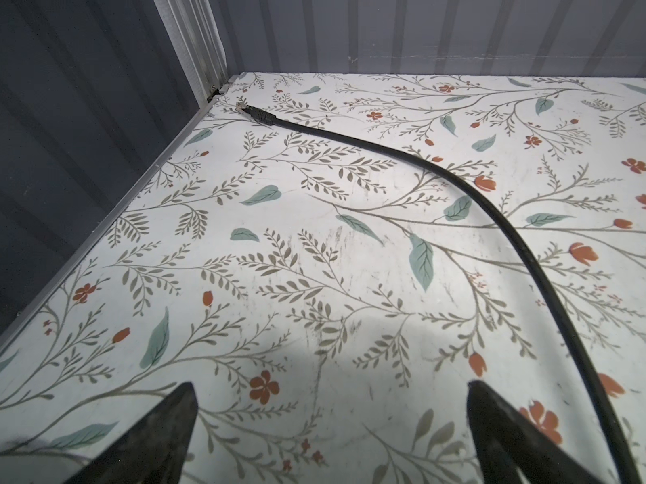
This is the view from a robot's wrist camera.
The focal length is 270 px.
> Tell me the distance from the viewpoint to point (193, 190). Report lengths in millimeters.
Approximately 235 mm
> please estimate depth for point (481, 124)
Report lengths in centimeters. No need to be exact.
Approximately 25 cm
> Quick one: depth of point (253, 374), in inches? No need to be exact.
Approximately 6 in
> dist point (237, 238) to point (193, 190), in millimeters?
Approximately 72 mm
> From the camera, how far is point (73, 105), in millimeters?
Approximately 257 mm
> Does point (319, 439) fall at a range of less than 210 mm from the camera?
Yes
